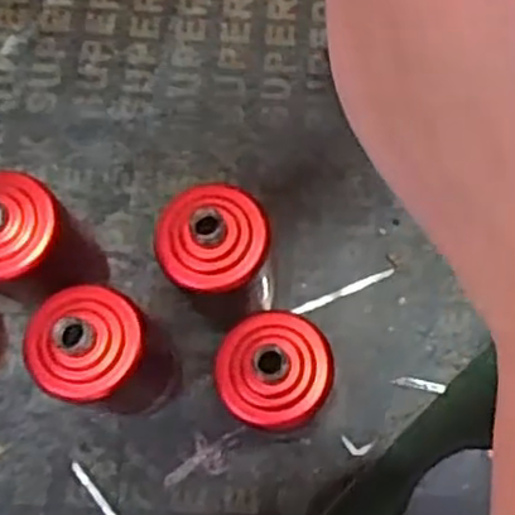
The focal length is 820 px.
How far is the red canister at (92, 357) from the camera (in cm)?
63.5
